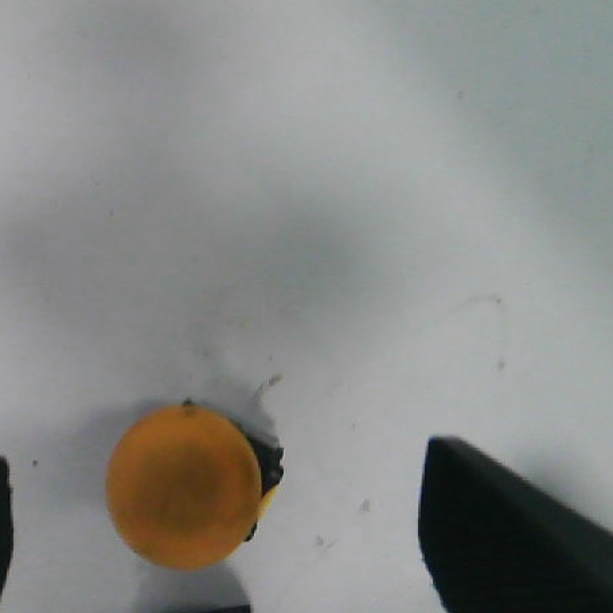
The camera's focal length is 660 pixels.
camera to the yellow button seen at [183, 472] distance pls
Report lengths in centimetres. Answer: The camera is 15.7 centimetres from the yellow button seen at [183, 472].
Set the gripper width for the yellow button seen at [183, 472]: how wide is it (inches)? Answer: Maybe 1.5 inches.
